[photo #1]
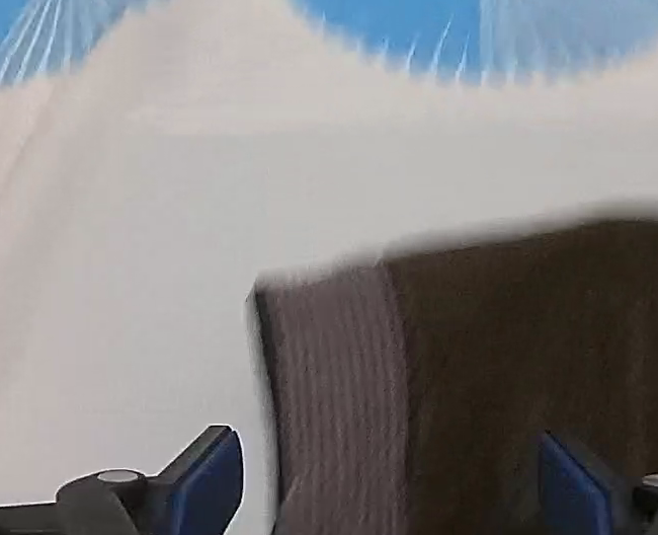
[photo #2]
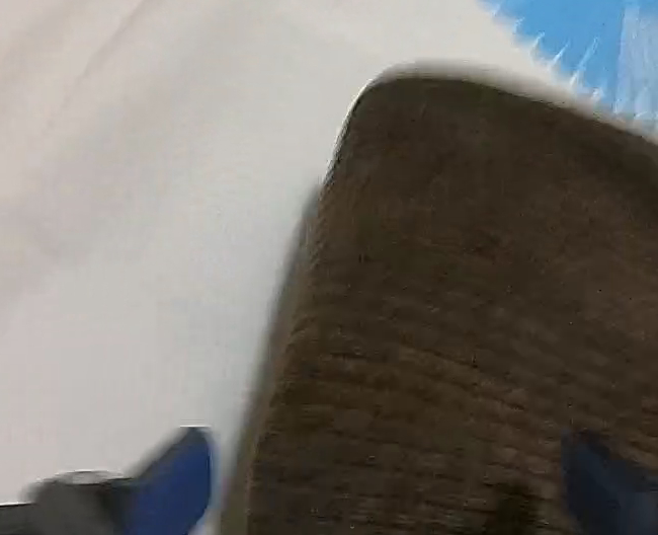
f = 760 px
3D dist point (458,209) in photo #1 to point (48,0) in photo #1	30 centimetres
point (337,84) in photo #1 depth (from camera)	38 centimetres
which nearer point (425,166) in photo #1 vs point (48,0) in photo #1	Point (425,166) in photo #1
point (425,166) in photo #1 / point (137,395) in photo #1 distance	17 centimetres
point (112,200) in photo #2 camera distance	26 centimetres
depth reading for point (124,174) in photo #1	35 centimetres
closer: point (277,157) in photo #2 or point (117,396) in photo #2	Point (117,396) in photo #2
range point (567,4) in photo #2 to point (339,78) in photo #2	16 centimetres
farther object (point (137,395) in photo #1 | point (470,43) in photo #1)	Point (470,43) in photo #1
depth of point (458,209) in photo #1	33 centimetres
